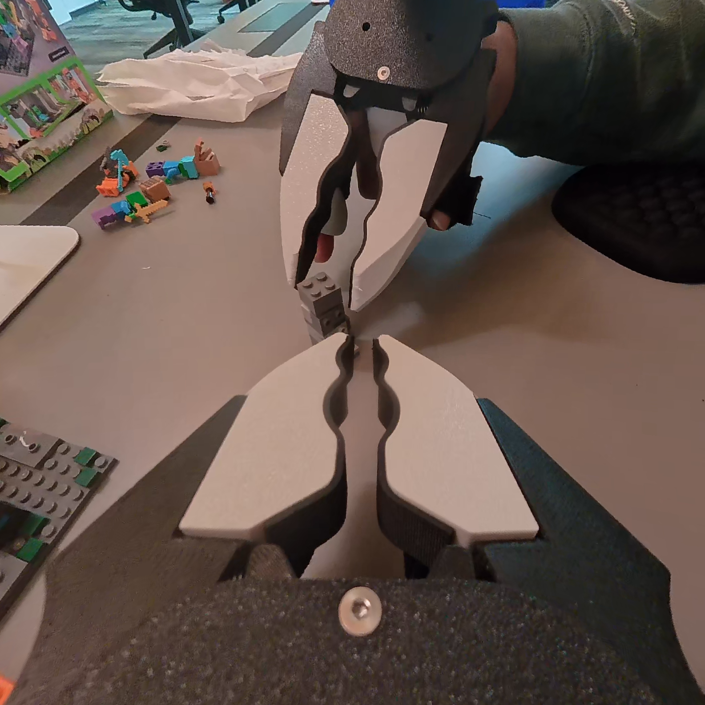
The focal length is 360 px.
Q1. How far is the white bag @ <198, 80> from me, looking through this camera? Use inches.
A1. 17.1 inches

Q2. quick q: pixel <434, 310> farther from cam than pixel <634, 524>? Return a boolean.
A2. true

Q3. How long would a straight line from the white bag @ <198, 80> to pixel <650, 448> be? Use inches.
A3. 21.6 inches

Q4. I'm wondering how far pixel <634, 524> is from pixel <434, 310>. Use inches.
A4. 5.6 inches

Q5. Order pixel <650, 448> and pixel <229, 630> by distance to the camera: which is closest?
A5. pixel <229, 630>

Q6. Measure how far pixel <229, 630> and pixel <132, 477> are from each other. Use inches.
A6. 6.3 inches

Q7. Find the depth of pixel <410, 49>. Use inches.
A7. 6.4 inches

